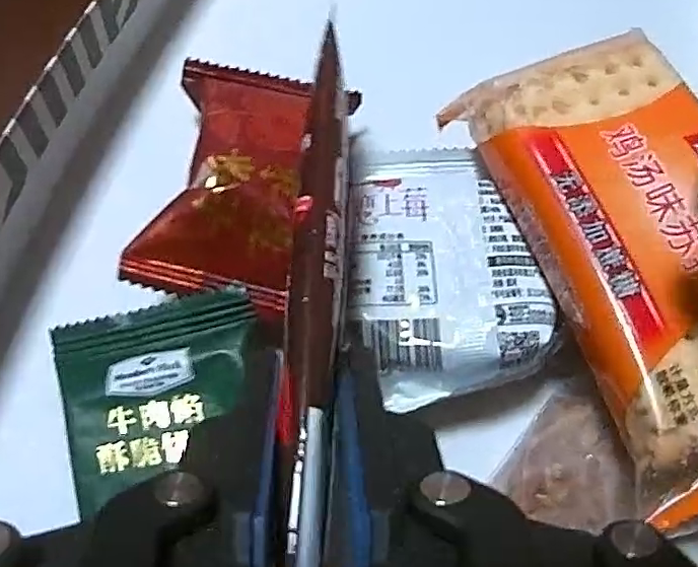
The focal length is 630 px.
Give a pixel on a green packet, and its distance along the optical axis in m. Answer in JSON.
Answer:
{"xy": [154, 402], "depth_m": 0.132}

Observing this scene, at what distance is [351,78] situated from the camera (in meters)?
0.196

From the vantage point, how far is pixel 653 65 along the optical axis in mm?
148

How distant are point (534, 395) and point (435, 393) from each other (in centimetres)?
3.4

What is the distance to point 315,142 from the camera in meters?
0.137

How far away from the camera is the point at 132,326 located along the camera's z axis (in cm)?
13.9

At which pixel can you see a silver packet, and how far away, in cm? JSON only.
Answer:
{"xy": [438, 270], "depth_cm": 14.6}

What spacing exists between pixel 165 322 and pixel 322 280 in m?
0.043

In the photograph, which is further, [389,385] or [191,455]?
[389,385]

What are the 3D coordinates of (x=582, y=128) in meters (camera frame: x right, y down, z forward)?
(0.057, -0.036, 0.141)

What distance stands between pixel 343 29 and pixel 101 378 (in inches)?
5.56

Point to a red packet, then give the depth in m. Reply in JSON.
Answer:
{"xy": [235, 199], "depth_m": 0.141}

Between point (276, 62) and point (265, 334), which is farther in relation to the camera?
point (276, 62)

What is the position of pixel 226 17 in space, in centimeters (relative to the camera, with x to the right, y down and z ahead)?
(-4.2, -9.2, 20.0)

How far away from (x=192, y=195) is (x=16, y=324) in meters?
0.063

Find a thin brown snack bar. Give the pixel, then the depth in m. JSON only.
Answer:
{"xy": [322, 219], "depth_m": 0.124}

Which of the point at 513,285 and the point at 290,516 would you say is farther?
the point at 513,285

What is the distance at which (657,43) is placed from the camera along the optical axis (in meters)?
0.222

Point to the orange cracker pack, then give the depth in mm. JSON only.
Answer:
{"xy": [641, 239], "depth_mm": 126}

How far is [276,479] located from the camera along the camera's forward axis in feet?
0.300

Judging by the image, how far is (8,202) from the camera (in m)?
0.142

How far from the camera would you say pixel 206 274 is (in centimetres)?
14.1
